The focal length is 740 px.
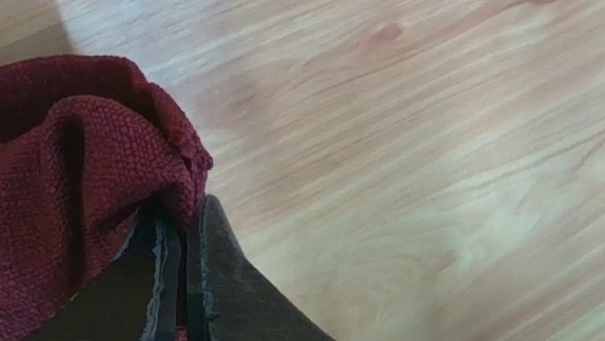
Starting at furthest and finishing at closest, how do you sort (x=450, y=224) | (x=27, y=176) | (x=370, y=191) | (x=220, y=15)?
(x=450, y=224) > (x=370, y=191) > (x=220, y=15) > (x=27, y=176)

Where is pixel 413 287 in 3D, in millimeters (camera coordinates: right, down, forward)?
(36, 38, 257)

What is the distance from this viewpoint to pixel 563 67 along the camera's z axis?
0.815ft

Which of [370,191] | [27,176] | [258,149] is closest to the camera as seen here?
[27,176]

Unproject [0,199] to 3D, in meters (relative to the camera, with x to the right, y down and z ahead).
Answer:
(-0.065, 0.006, 0.151)

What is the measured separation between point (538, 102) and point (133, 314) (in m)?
0.193

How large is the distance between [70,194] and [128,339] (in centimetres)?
8.4

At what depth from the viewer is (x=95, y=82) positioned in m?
0.162

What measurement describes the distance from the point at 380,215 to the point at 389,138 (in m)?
0.026

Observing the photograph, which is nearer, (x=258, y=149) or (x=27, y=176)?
(x=27, y=176)

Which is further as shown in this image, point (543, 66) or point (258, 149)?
point (543, 66)

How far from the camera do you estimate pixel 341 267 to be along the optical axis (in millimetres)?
235

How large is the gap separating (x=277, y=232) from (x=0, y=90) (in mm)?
92

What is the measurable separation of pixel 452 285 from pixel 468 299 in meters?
0.012

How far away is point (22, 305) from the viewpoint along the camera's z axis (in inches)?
6.26

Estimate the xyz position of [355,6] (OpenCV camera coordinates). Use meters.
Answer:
(0.013, -0.043, 0.196)

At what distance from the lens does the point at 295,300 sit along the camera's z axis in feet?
0.759

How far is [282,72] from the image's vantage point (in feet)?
0.631

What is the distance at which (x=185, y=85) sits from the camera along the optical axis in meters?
0.179

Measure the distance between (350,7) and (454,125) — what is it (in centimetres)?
5.9

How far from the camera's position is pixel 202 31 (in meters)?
0.175

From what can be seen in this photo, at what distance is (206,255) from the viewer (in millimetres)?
108

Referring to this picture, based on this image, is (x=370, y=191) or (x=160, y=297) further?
(x=370, y=191)
